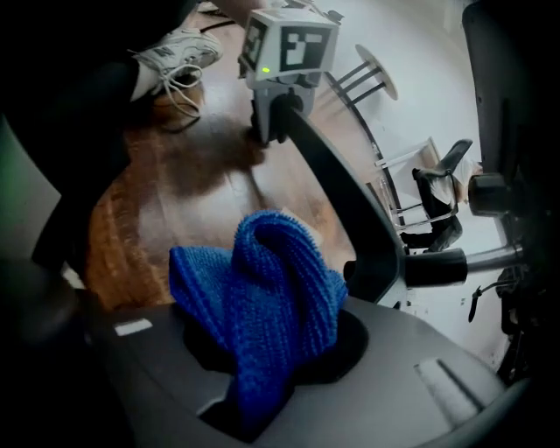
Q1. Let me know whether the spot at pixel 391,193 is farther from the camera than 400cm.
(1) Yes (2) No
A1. 2

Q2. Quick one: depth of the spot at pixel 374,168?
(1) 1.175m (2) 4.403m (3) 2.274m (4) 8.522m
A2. 1

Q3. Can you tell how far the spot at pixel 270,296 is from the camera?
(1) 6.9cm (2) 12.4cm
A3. 1

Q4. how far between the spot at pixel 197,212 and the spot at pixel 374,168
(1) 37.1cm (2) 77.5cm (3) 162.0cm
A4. 3

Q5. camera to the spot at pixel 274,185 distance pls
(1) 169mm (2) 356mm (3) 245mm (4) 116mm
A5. 3

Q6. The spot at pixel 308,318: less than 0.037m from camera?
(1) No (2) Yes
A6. 1

